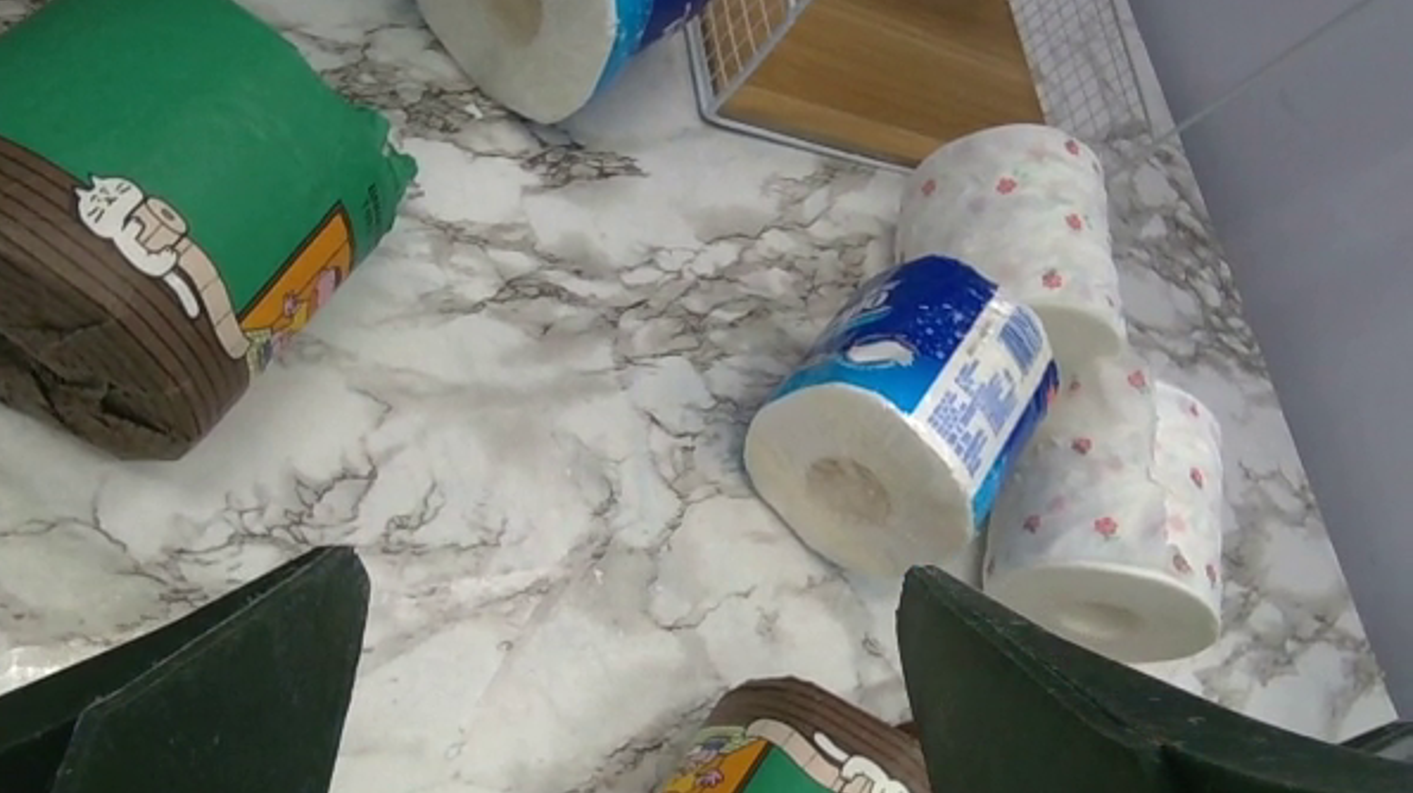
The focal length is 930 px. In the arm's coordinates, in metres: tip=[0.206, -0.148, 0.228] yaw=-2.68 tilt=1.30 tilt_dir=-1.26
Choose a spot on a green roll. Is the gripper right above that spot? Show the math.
Green roll: at (143, 188)
Where the gripper would land: (346, 728)
Error right in the image ≈ -0.090 m
Error up in the image ≈ 0.125 m
Image right, in the arm's axes = (cos(yaw), sin(yaw)) = (cos(-2.68), sin(-2.68)) = (-0.895, -0.445)
Image up, in the arm's axes = (-sin(yaw), cos(yaw)) = (0.445, -0.895)
Move = error right × image right + error up × image up = -0.090 × (-0.895, -0.445) + 0.125 × (0.445, -0.895) = (0.136, -0.072) m
New position = tip + move = (0.206, -0.148) + (0.136, -0.072) = (0.342, -0.220) m
Length of the move = √(0.136² + (-0.072)²) = 0.154 m
Lined up (within 0.02 m)? 0.154 ≥ 0.02, so no
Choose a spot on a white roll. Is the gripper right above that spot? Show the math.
White roll: at (1010, 200)
Where the gripper would land: (346, 728)
Error right in the image ≈ 0.273 m
Error up in the image ≈ 0.261 m
Image right, in the arm's axes = (cos(yaw), sin(yaw)) = (cos(-2.68), sin(-2.68)) = (-0.895, -0.445)
Image up, in the arm's axes = (-sin(yaw), cos(yaw)) = (0.445, -0.895)
Move = error right × image right + error up × image up = 0.273 × (-0.895, -0.445) + 0.261 × (0.445, -0.895) = (-0.128, -0.355) m
New position = tip + move = (0.206, -0.148) + (-0.128, -0.355) = (0.078, -0.503) m
Length of the move = √((-0.128)² + (-0.355)²) = 0.377 m
Lined up (within 0.02 m)? 0.377 ≥ 0.02, so no
